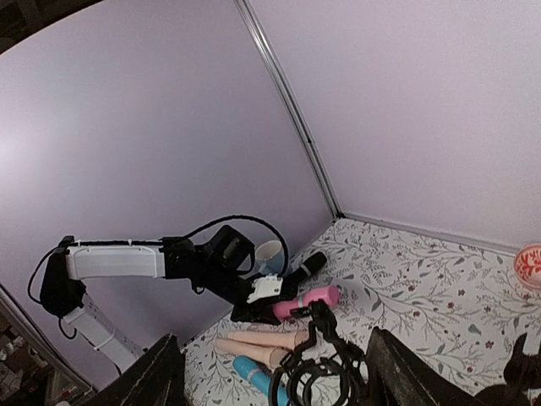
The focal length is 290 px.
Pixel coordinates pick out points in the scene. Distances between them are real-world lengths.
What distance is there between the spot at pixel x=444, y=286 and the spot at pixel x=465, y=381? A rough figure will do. It comes to 23 cm.
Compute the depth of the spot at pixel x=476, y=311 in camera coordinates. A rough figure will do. Its depth is about 44 cm.
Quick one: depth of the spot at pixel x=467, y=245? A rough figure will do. Roughly 59 cm.
